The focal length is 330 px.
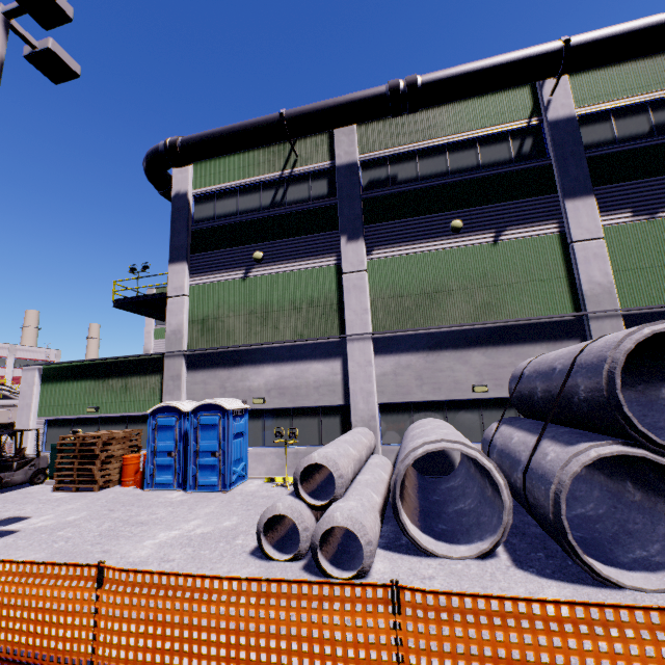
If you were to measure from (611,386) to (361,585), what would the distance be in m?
4.79

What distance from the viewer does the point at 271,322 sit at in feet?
44.8

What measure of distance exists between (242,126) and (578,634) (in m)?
16.3

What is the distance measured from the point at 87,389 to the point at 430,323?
15.4m

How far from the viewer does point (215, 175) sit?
15672 mm

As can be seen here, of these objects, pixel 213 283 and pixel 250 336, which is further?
pixel 213 283

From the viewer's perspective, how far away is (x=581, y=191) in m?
11.5

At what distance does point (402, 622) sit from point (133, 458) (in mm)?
12831

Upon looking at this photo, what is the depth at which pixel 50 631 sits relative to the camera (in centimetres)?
343

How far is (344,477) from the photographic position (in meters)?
6.41

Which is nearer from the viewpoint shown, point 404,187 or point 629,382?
point 629,382

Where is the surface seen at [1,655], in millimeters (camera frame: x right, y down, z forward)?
(-3522, 3434, 3539)

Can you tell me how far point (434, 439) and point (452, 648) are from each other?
3.86 m

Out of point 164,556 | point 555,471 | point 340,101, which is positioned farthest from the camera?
point 340,101

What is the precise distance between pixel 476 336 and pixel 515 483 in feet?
19.5

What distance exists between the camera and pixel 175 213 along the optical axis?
51.1 feet

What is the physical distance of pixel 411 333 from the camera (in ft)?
40.2

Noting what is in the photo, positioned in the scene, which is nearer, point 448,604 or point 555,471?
point 448,604

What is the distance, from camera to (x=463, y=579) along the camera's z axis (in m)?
5.09

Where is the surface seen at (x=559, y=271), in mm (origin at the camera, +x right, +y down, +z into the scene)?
(7815, -2092, 11445)

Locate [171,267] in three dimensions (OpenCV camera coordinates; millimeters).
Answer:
(-7276, -2943, 15070)

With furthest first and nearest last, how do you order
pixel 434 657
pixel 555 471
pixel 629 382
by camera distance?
pixel 629 382
pixel 555 471
pixel 434 657

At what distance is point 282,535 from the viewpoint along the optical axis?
21.9 ft
